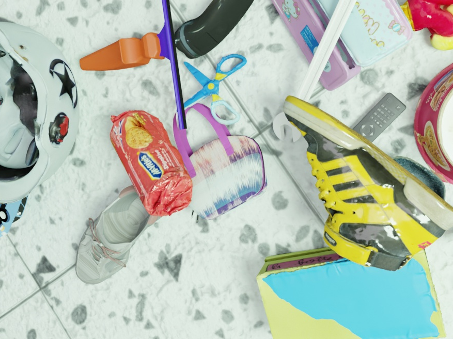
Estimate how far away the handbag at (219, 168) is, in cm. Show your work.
Opposite edges: (197, 103), (223, 213)
Actual span ~ 16.6 cm
Apparent span = sqrt((223 - 197)**2 + (213 - 103)**2) = 113 px
Focal length ~ 470 px
Distance = focal length * actual span / apparent span = 470 * 16.6 / 113 = 69.0 cm
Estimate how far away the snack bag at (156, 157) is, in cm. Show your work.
Opposite edges: (126, 111), (177, 212)
Actual span ~ 16.3 cm
Apparent span = sqrt((177 - 126)**2 + (212 - 111)**2) = 113 px
Distance = focal length * actual span / apparent span = 470 * 16.3 / 113 = 67.8 cm
